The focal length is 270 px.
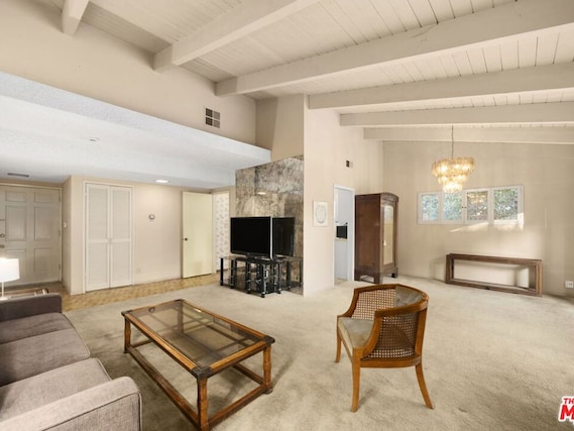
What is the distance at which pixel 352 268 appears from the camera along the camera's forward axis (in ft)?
19.7

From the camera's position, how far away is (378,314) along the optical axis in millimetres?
1833

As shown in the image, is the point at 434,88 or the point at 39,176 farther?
the point at 39,176

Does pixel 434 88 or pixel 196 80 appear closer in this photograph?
pixel 434 88

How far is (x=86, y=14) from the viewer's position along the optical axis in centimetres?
305

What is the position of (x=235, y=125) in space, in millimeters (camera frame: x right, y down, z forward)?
(-942, -1640, 4999)

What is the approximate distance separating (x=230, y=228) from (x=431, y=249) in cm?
450

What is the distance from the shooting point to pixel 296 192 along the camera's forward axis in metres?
4.79

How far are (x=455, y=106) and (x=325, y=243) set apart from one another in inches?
120

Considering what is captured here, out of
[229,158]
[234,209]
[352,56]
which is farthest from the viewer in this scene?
[234,209]

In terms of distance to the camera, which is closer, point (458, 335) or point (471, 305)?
point (458, 335)

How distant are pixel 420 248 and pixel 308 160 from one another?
362 cm

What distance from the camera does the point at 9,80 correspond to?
93.9 inches

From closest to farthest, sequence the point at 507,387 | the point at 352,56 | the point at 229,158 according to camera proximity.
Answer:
the point at 507,387 → the point at 352,56 → the point at 229,158

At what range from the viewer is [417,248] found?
6452 millimetres

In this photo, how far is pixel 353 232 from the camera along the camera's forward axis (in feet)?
19.6

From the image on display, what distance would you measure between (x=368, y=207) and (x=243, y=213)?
2.64m

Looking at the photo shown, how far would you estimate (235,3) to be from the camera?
2.64 meters

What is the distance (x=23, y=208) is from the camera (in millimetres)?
5333

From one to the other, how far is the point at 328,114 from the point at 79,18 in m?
3.79

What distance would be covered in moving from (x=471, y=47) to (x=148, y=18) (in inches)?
129

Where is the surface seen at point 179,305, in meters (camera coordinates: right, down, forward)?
(-1.23, 1.02, 3.11)

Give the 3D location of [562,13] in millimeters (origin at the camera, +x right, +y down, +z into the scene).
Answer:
(2106, -1544, 2120)
